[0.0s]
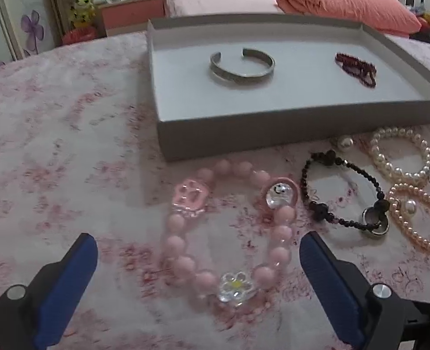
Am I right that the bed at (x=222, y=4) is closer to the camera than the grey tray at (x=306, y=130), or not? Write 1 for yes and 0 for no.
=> 0
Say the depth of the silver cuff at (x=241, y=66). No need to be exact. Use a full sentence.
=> The range from the camera to the silver cuff at (x=241, y=66) is 27 cm.
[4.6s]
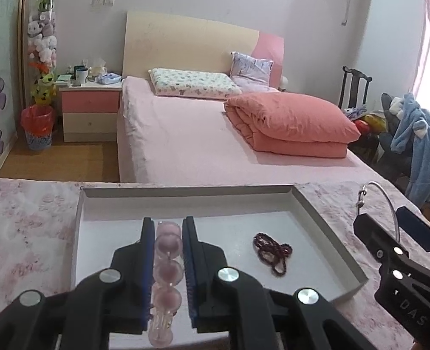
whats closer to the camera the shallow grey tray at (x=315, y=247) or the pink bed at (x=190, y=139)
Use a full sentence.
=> The shallow grey tray at (x=315, y=247) and the pink bed at (x=190, y=139) differ in depth, and the closer of them is the shallow grey tray.
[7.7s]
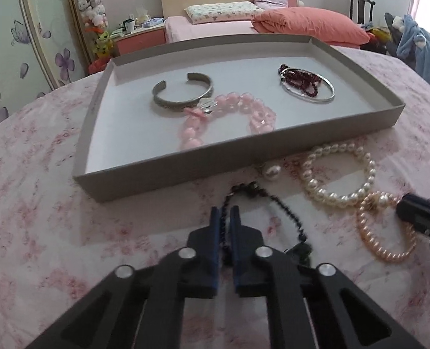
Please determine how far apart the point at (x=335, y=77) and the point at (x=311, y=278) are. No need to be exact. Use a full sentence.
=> Between the point at (x=335, y=77) and the point at (x=311, y=278), the distance is 28 cm.
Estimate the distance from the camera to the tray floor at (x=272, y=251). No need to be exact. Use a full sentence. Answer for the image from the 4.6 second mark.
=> The distance between the lens and the tray floor at (x=272, y=251) is 32 cm.
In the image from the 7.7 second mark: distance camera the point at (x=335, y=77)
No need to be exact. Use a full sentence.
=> Relative to the camera, the point at (x=335, y=77) sits at a depth of 23 cm.
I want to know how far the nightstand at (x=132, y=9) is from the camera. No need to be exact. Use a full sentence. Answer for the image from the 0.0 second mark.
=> Looking through the camera, the nightstand at (x=132, y=9) is about 155 cm away.
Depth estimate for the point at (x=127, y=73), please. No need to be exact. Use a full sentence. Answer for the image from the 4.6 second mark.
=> Measured from the camera, the point at (x=127, y=73) is 192 cm away.
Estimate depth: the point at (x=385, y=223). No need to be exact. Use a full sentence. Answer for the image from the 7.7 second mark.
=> The camera sees the point at (x=385, y=223) at a depth of 11 cm.
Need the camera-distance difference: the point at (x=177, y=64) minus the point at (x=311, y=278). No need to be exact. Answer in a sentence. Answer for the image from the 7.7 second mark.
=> The distance from the camera to the point at (x=177, y=64) minus the distance to the point at (x=311, y=278) comes out to 19 cm.
